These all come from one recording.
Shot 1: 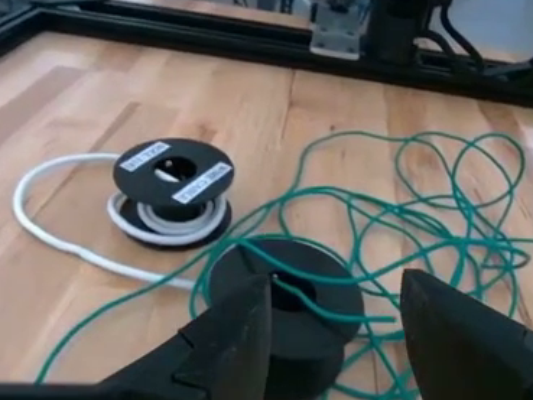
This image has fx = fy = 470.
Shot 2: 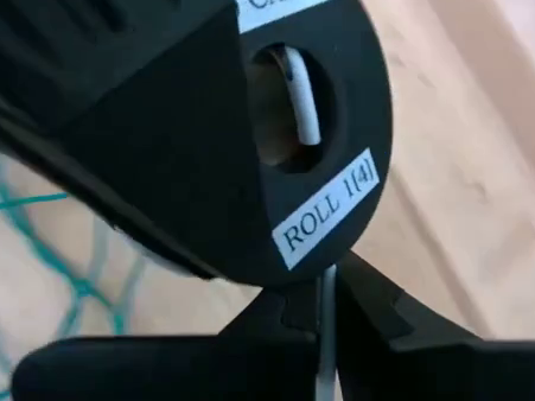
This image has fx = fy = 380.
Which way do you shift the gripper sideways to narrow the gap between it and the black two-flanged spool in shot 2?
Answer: left
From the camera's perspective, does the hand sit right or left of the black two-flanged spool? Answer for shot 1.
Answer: right
